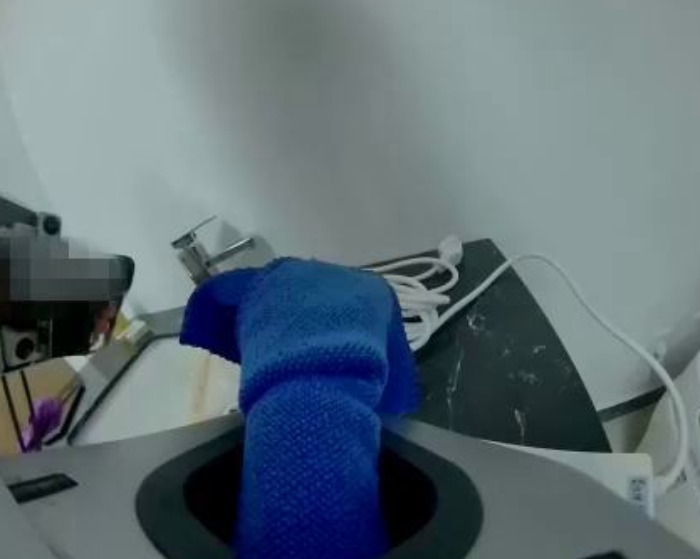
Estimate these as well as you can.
**Question:** Quick one: depth of the bunched blue cloth at pixel (x=309, y=353) in cm? Format: JSON
**Answer:** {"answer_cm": 7.8}

**Question:** In this image, is point (x=224, y=219) over 100 cm away from the camera? Format: JSON
**Answer:** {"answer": false}

**Question:** When you look at this picture and think about how far things are from the camera, which would you say is nearer, point (x=355, y=432) or point (x=444, y=138)? Format: JSON
**Answer:** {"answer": "point (x=355, y=432)"}

**Question:** Judging from the image, how far is the bunched blue cloth at pixel (x=309, y=353) from point (x=224, y=219) in cm? Format: JSON
**Answer:** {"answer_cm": 60.3}

**Question:** I'd like the distance from the camera to point (x=536, y=203). Use cm. Format: JSON
**Answer:** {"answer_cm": 49.6}

**Question:** Work out how far point (x=444, y=138) is from point (x=539, y=173). Use cm. Format: JSON
**Answer:** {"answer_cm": 22.5}

